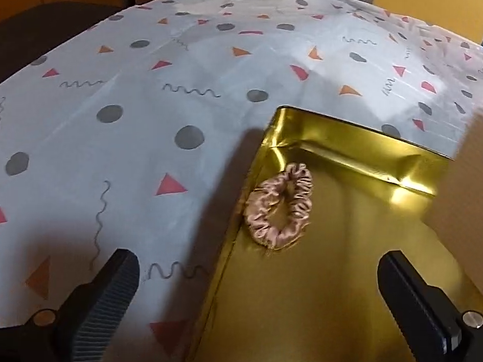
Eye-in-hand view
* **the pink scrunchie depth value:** 25.3 cm.
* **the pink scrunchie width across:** 6.4 cm.
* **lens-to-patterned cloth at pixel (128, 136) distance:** 30.5 cm.
